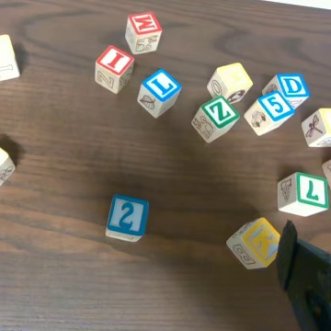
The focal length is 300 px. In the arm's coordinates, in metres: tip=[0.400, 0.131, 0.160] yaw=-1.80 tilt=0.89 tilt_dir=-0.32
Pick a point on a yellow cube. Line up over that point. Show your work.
Yellow cube: pixel (254, 241)
Going straight down, the gripper lands at: (101, 295)
Gap right in the picture ≈ 0.123 m
Gap up in the picture ≈ 0.040 m
Picture right, in the arm's axes = (cos(yaw), sin(yaw)) = (cos(-1.80), sin(-1.80)) = (-0.227, -0.974)
Picture up, in the arm's axes = (-sin(yaw), cos(yaw)) = (0.974, -0.227)
Move = gap right × picture right + gap up × picture up = 0.123 × (-0.227, -0.974) + 0.040 × (0.974, -0.227) = (0.011, -0.129) m
Goal = tip + move = (0.400, 0.131) + (0.011, -0.129) = (0.411, 0.002) m
Length of the move = √(0.011² + (-0.129)²) = 0.129 m
Already lined up (within 0.02 m)? 0.129 ≥ 0.02, so no
